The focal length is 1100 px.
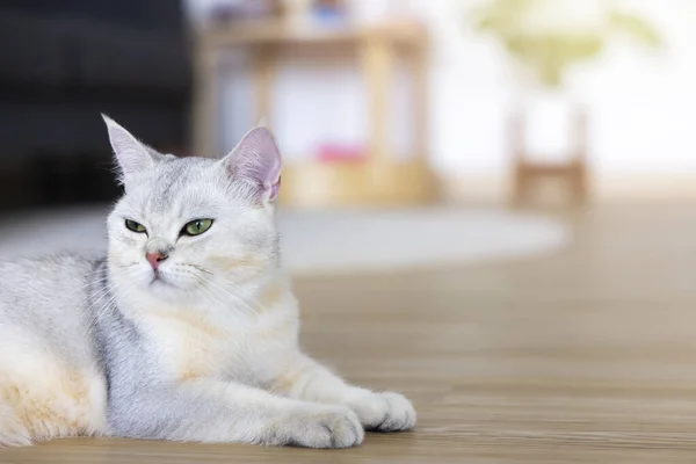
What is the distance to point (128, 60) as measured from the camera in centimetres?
459

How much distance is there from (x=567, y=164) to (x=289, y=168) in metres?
1.46

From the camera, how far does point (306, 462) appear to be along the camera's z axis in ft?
3.83

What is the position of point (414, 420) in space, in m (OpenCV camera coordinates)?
(0.08, 0.23, 1.33)

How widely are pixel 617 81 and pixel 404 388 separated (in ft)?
15.3

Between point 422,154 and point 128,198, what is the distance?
470 cm

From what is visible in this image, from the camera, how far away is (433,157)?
241 inches

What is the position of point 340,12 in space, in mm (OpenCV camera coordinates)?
(-39, -1129, 5629)

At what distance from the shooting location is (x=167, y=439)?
1276 millimetres

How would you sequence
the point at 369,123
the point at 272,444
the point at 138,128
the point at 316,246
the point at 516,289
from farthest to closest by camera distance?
the point at 369,123 → the point at 138,128 → the point at 316,246 → the point at 516,289 → the point at 272,444

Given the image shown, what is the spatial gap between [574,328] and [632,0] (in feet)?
13.7

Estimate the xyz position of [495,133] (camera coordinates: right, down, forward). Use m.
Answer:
(0.82, -0.54, 6.06)

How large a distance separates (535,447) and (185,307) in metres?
0.44

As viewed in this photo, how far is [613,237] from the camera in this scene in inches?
159

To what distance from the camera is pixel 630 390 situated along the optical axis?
1551mm

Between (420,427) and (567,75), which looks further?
(567,75)

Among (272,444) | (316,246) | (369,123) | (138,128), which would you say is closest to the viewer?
(272,444)

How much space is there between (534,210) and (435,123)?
1068 mm

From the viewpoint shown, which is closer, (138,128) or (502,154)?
(138,128)

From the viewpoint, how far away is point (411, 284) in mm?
2828

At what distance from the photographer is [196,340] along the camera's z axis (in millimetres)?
1317

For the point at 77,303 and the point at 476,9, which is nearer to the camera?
the point at 77,303

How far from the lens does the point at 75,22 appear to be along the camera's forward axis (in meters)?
4.36
